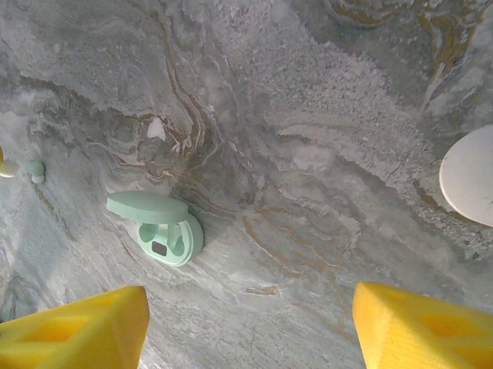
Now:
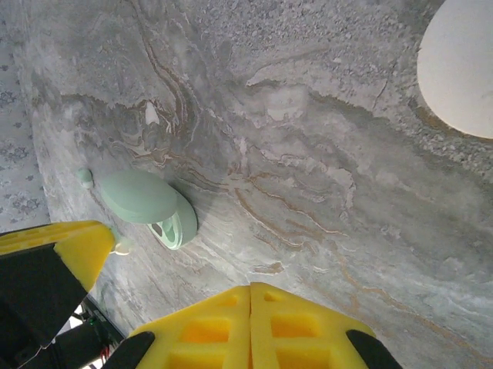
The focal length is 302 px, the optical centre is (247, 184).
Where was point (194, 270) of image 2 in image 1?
[171, 285]
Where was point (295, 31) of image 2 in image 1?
[333, 107]
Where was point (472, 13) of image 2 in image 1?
[481, 149]
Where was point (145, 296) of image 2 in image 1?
hidden
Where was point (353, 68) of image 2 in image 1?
[377, 148]
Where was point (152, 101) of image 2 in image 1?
[162, 118]
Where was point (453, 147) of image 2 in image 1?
[438, 218]
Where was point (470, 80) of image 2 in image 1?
[474, 186]
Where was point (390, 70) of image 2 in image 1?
[404, 157]
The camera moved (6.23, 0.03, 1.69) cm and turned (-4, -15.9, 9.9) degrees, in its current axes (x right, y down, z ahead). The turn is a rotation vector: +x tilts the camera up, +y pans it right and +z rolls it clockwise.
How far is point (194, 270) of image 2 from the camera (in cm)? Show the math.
In image 1: (171, 285)
Lens distortion: small
Corrected for the turn = (171, 285) rotated by (4, 15.9, -9.9) degrees = (272, 264)
Shift in x = 272 - 194 = 78 px
Pixels from centre = 272 - 247 = 25 px
Depth = (focal length × move right - pixels from centre × move ahead) / shift = (302 × 6.23 - 25 × 1.69) / 78 = (1881.46 - 42.25) / 78 = 1839.21 / 78 = 23.6 cm
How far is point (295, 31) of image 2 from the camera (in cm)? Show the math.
In image 1: (333, 107)
Lens distortion: small
Corrected for the turn = (333, 107) rotated by (4, 15.9, -9.9) degrees = (417, 49)
Shift in x = 417 - 295 = 122 px
Pixels from centre = 417 - 247 = 170 px
Depth = (focal length × move right - pixels from centre × move ahead) / shift = (302 × 6.23 - 170 × 1.69) / 122 = (1881.46 - 287.3) / 122 = 1594.16 / 122 = 13.1 cm
